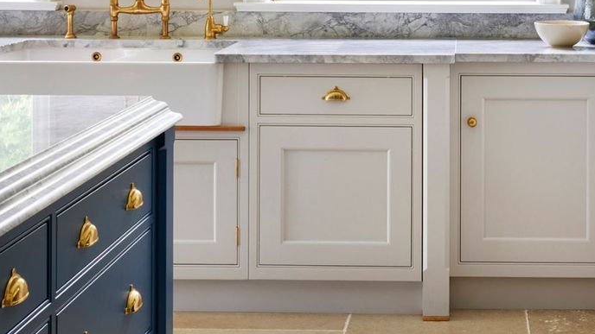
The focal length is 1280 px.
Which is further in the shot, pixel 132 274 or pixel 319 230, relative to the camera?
pixel 319 230

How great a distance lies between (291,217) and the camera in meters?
4.15

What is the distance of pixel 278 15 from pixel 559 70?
1.13 metres

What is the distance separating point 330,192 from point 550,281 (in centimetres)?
79

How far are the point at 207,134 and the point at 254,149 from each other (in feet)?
0.52

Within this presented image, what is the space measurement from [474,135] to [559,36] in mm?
440

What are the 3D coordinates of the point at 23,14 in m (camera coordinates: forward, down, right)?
(4.76, -0.57, -1.02)

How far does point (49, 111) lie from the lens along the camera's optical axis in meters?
2.28

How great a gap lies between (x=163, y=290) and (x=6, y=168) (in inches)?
35.8

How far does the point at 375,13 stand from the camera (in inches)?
186

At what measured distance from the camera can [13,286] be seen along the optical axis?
5.25 feet

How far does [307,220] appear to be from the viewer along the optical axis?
4.14 meters

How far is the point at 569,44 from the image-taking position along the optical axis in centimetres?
424

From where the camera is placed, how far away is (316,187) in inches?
162

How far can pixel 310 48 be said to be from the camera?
4251 mm

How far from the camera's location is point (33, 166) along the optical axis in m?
1.70

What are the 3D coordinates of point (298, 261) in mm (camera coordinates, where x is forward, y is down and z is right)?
(4150, 307, 4)

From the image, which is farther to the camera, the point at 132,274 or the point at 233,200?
the point at 233,200

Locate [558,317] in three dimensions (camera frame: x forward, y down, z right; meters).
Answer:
(4.16, 0.48, 0.83)

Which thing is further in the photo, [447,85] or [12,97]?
[447,85]

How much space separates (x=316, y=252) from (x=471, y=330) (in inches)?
21.5
